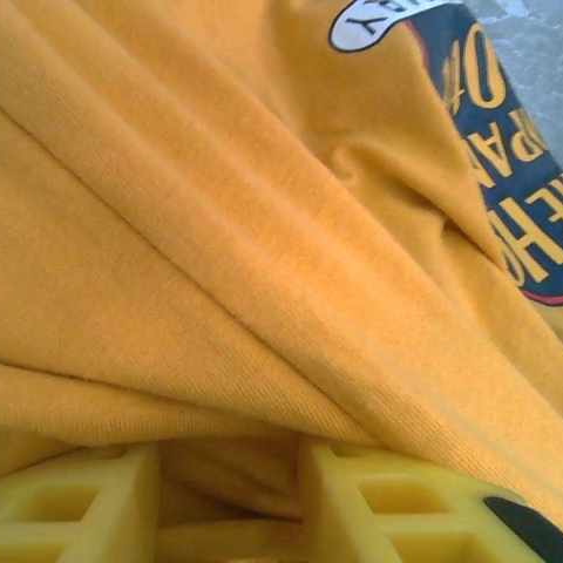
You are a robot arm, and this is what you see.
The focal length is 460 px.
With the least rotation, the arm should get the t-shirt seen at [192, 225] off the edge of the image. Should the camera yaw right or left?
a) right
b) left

a

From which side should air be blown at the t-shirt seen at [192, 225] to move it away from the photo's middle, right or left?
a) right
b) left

a

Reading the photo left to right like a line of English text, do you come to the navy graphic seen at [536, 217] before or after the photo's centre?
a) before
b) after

b

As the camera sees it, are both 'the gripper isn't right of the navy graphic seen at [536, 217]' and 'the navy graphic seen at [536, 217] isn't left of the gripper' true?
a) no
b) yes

b

